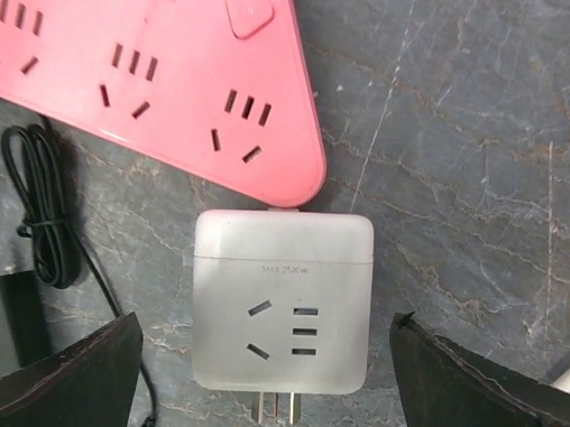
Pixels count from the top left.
in the photo, does the white charger have to go down or up to get to the pink triangular power strip?
up
Imagine someone sliding the white charger over to the pink triangular power strip. Right or left, in the image?
left
